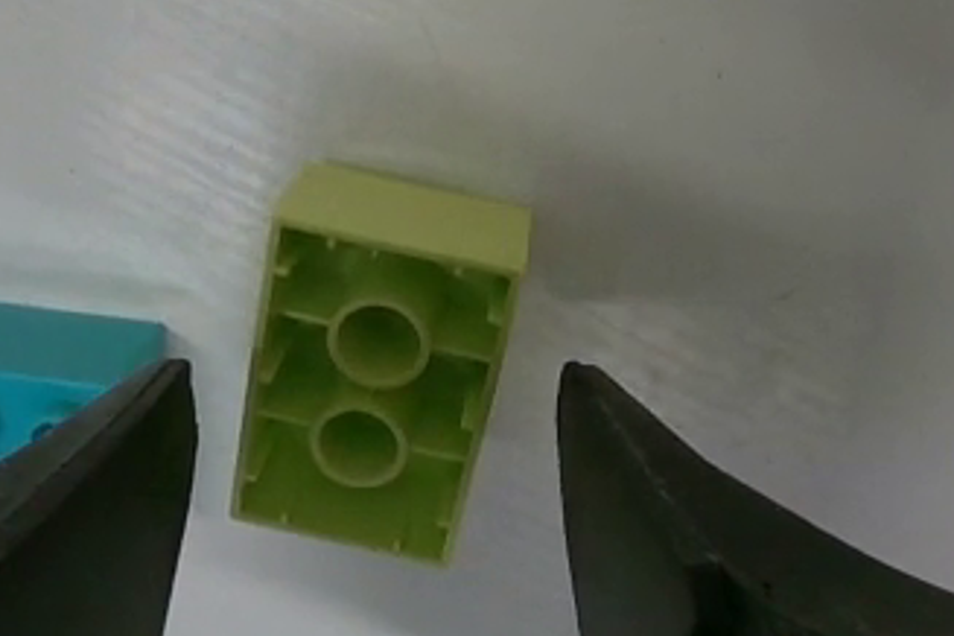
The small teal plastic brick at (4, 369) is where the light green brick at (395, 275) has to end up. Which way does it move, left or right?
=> left
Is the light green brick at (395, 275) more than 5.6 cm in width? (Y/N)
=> N
